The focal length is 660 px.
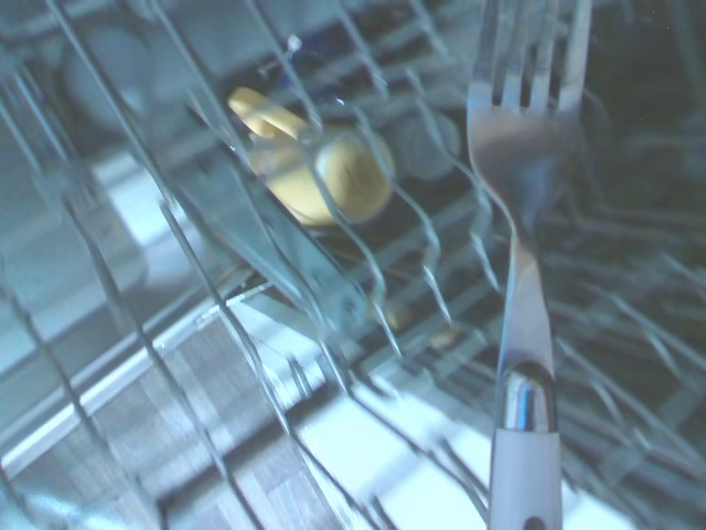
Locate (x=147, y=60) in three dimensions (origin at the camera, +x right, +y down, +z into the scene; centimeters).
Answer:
(-8.0, -7.7, 24.7)

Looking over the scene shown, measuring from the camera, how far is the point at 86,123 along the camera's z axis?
244 millimetres

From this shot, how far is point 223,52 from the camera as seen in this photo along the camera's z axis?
25.8 centimetres

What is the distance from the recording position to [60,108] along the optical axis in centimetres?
24.0

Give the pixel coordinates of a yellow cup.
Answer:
(319, 165)

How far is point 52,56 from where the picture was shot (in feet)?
0.77

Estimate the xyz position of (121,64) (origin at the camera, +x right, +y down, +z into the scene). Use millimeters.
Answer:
(-87, -74, 243)

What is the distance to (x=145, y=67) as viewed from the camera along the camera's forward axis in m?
0.25

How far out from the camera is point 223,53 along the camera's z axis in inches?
10.17

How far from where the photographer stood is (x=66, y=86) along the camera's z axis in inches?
9.42

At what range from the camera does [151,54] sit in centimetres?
24.7

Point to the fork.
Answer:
(523, 237)
